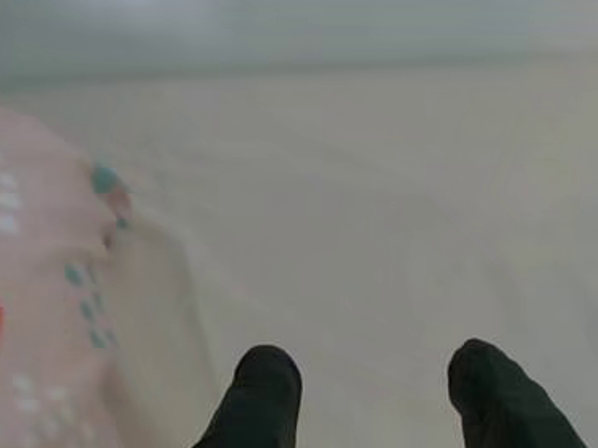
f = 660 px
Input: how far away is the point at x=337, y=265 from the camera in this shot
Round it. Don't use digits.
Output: Fifty centimetres
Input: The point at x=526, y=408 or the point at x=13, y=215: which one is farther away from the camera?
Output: The point at x=13, y=215
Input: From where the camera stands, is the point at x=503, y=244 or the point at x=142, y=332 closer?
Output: The point at x=142, y=332
